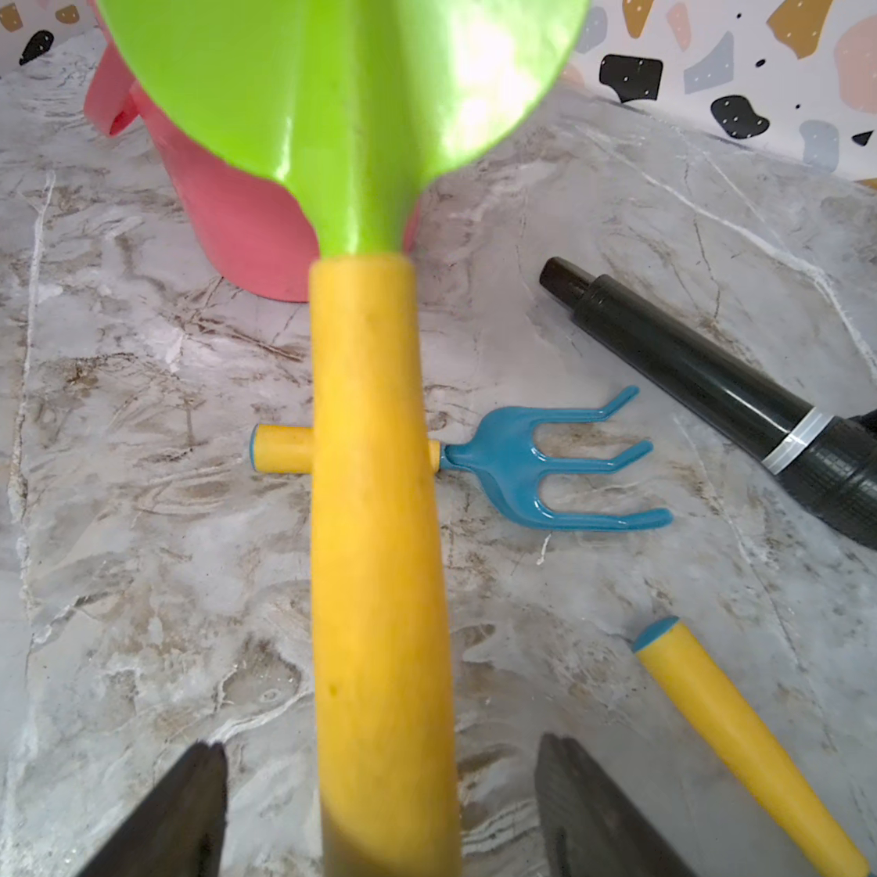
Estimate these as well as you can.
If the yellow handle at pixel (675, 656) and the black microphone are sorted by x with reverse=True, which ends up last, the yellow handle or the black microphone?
the yellow handle
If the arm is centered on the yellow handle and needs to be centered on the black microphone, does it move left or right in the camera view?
right
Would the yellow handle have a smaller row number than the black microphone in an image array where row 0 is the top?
no
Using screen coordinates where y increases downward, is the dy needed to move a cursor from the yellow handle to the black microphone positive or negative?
negative
